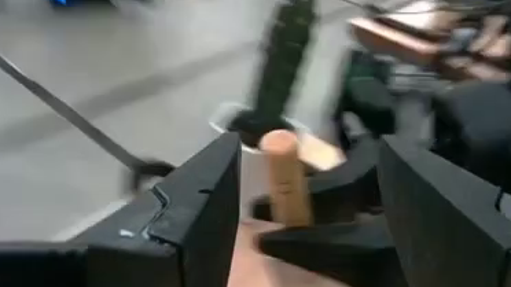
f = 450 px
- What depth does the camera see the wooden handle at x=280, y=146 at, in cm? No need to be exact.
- 20 cm from the camera.
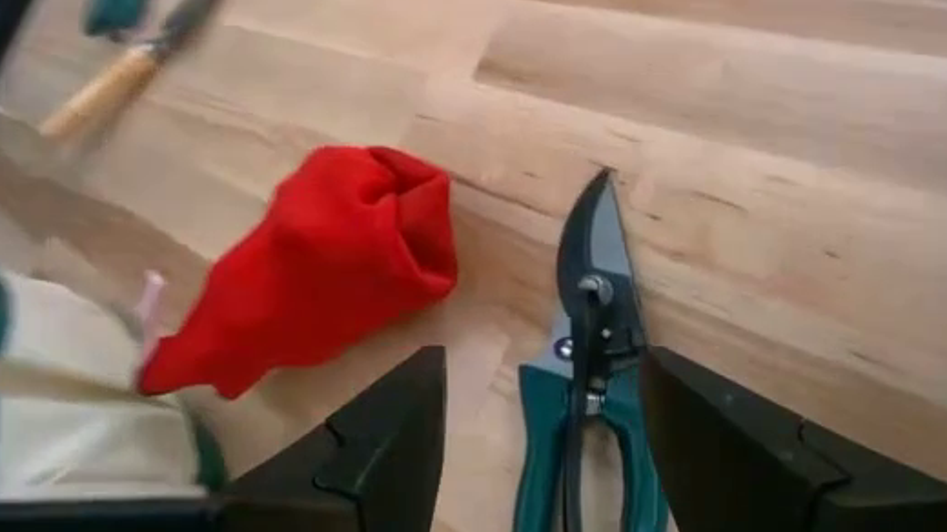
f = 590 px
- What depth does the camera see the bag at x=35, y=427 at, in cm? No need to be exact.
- 23 cm from the camera.
